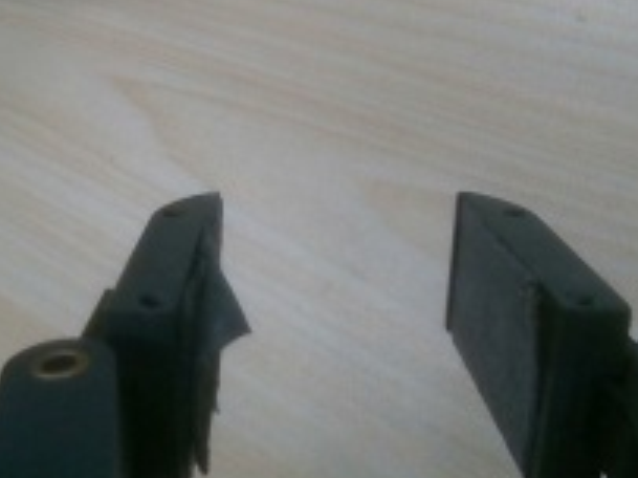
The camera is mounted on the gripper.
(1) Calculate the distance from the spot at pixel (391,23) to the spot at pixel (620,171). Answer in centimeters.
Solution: 7.2
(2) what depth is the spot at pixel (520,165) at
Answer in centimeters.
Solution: 16.1
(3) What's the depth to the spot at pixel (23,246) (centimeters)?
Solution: 17.9
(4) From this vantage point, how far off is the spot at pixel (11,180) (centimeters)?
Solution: 19.0
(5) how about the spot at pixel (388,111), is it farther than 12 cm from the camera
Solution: Yes
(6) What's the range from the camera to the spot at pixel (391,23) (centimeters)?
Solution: 18.8
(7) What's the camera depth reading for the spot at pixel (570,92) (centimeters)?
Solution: 16.7
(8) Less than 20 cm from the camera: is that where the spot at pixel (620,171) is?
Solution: Yes
